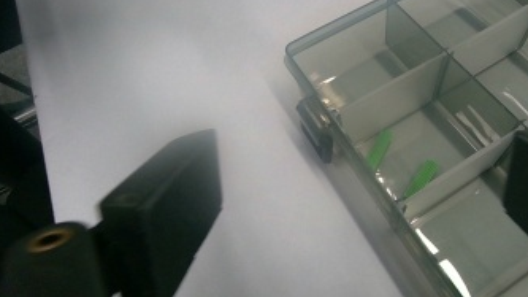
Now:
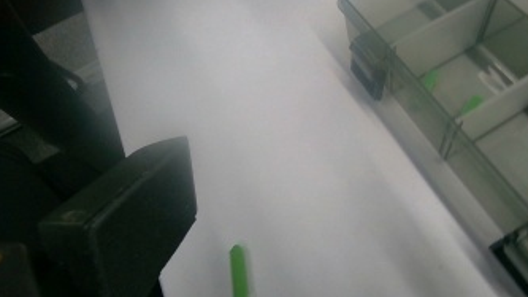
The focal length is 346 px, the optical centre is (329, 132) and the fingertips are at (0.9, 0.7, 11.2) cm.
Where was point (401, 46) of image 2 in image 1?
[346, 114]
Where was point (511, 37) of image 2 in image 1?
[465, 96]
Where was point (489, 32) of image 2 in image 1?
[444, 89]
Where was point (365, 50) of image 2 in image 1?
[312, 113]
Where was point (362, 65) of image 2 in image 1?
[308, 129]
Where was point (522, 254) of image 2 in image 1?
out of view
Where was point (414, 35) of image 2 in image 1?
[360, 102]
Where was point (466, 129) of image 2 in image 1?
[414, 209]
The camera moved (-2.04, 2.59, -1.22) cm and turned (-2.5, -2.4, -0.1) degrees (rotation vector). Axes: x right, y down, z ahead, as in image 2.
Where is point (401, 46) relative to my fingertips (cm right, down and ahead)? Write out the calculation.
Same point in image 1: (346, 114)
Lens distortion: small
Without the rotation = (346, 114) rotated by (2.5, 2.4, 0.1) degrees = (361, 99)
Disparity in y = 99 - 46 = 53 px
Pixels from centre = 99 - 132 = -33 px
Depth = (focal length * move down - pixels from centre * move ahead) / disparity = (346 * 2.59 - (-33) * (-1.22)) / 53 = (896.14 - 40.26) / 53 = 855.88 / 53 = 16.1 cm
Right of the camera = (x - centre x) * depth / focal length = (401 - 329) * 16.1 / 346 = 3.4 cm
Down from the camera = (y - centre y) * depth / focal length = (46 - 132) * 16.1 / 346 = -4.0 cm
Offset = (right, down, depth) - fingertips = (3.4, -4.0, 16.1) - (0.9, 0.7, 11.2) = (2.5, -4.7, 4.9) cm
If I closed now, would that point be between the fingertips? no
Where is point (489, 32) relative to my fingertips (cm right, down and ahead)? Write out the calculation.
Same point in image 1: (444, 89)
Lens distortion: small
Without the rotation = (444, 89) rotated by (2.5, 2.4, 0.1) degrees = (461, 73)
Disparity in y = 73 - 32 = 41 px
Pixels from centre = 73 - 132 = -59 px
Depth = (focal length * move down - pixels from centre * move ahead) / disparity = (346 * 2.59 - (-59) * (-1.22)) / 41 = (896.14 - 71.98) / 41 = 824.16 / 41 = 20.1 cm
Right of the camera = (x - centre x) * depth / focal length = (489 - 329) * 20.1 / 346 = 9.3 cm
Down from the camera = (y - centre y) * depth / focal length = (32 - 132) * 20.1 / 346 = -5.8 cm
Offset = (right, down, depth) - fingertips = (9.3, -5.8, 20.1) - (0.9, 0.7, 11.2) = (8.4, -6.5, 8.9) cm
If I closed now, would that point be between the fingertips? no
